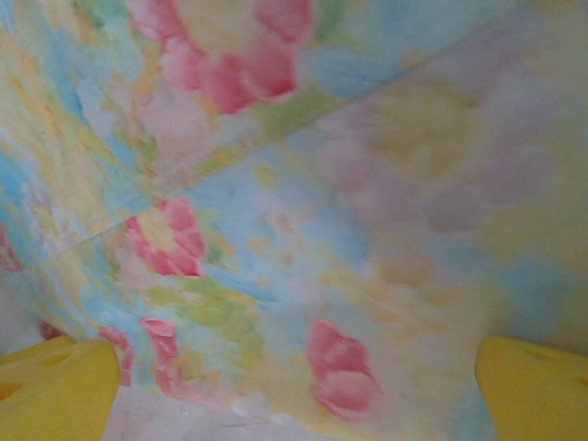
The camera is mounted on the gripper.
shallower of the point at (342,85) and the point at (121,415):
point at (342,85)
camera depth of the point at (84,254) (meters):
0.19
the point at (84,254) ↔ the point at (26,211) distance (meters):
0.06
range offset the point at (305,380) behind the point at (481,27) (meters):
0.07
distance from the point at (305,380) to the point at (342,85) (meters):
0.11
the point at (26,211) distance to camera (meters):
0.21
Euclidean distance the point at (481,27) to the point at (121,415) (meters):
0.34
